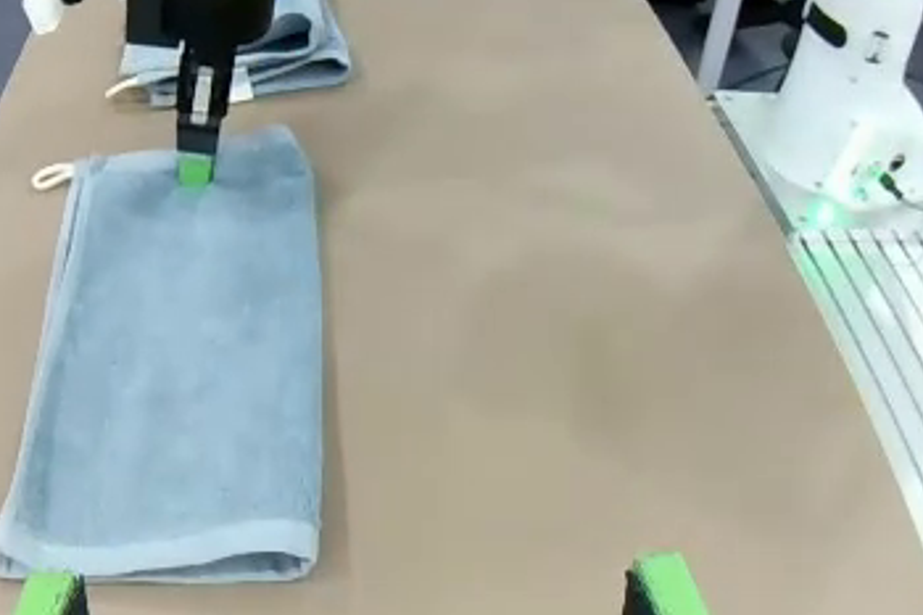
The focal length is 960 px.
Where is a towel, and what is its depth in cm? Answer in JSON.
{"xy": [175, 426], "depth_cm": 52.2}
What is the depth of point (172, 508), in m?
0.48
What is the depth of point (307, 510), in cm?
48.3
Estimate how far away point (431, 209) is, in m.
0.66
